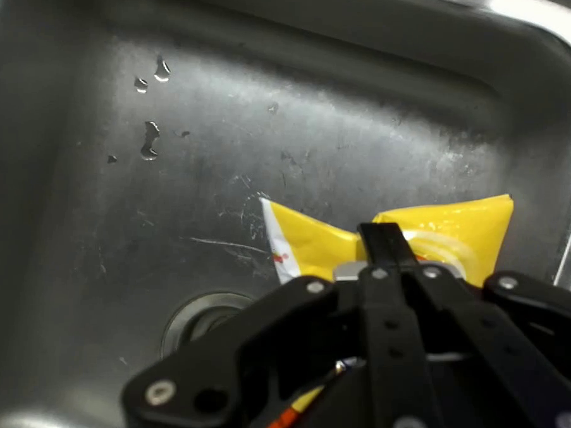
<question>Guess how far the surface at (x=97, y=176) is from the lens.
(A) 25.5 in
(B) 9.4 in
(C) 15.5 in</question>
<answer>C</answer>
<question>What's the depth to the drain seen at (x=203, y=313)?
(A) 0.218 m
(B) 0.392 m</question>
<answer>B</answer>
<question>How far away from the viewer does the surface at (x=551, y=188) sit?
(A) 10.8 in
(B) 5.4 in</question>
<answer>A</answer>
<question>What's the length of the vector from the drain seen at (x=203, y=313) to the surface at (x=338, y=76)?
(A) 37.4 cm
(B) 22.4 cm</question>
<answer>B</answer>
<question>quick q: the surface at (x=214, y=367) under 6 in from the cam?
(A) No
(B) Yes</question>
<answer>B</answer>
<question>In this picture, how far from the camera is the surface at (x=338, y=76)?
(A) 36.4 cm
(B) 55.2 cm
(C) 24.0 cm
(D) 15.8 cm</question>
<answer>A</answer>
